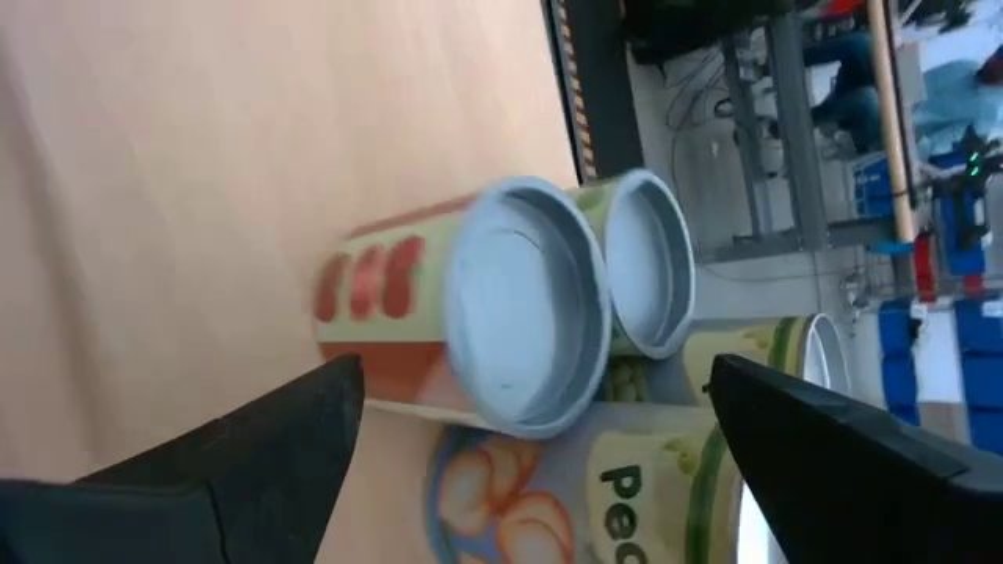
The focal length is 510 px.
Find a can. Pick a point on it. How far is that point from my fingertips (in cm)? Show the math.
Where the fingertips would meet: pixel (547, 371), depth ≈ 10.9 cm
Can: pixel (436, 321), depth ≈ 11.3 cm
Ahead = object depth − fingertip depth = 11.3 − 10.9 = 0.4 cm
Right of the fingertips ≈ -2.4 cm
Down from the fingertips ≈ -1.0 cm
Distance = √(ahead² + right² + down²) = √(0.4² + (-2.4)² + (-1.0)²) = 2.6 cm
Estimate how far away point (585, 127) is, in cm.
182.1
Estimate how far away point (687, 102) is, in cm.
244.8
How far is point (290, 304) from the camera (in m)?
0.144
